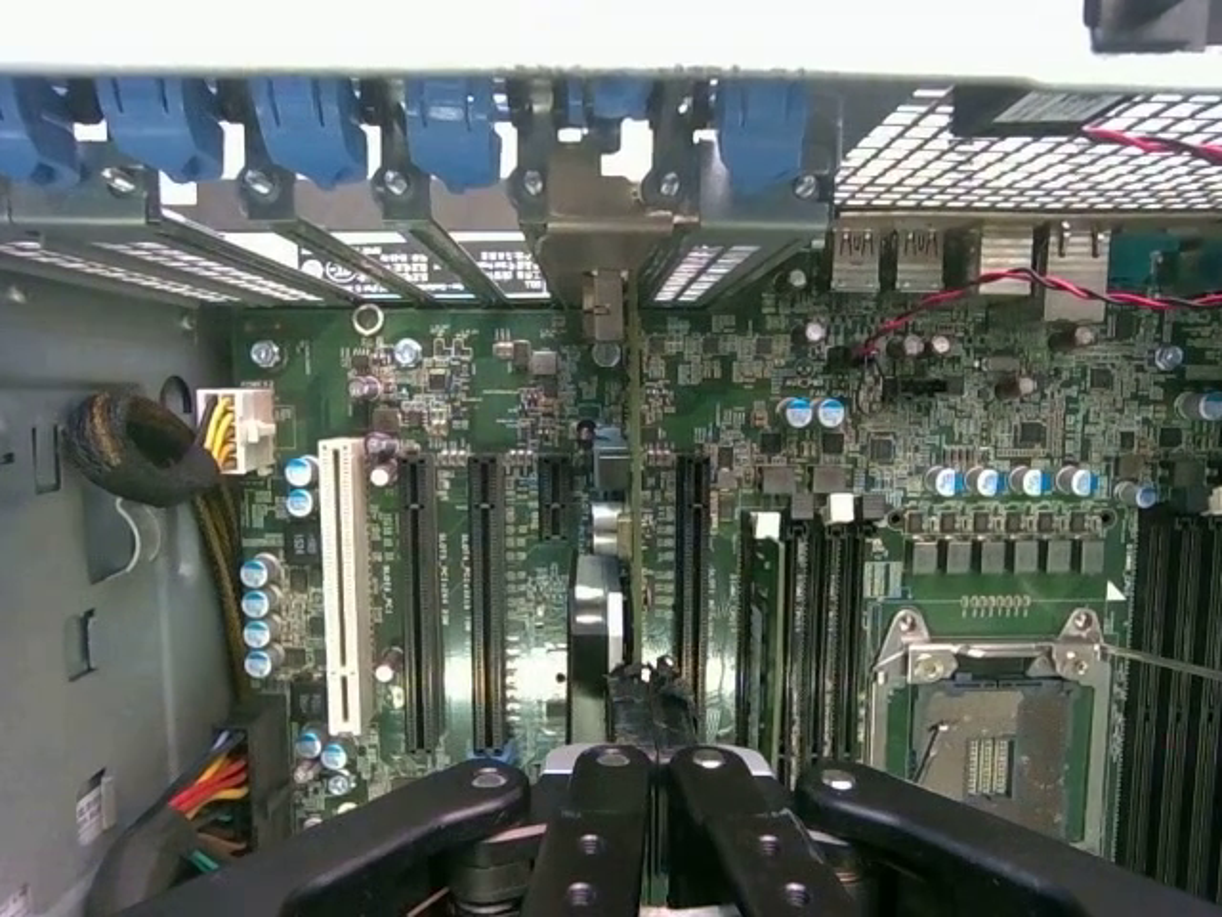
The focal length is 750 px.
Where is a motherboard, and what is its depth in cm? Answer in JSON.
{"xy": [875, 545], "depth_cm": 22.9}
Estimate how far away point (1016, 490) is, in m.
0.224
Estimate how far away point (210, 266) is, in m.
0.152
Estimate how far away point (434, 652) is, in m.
0.228
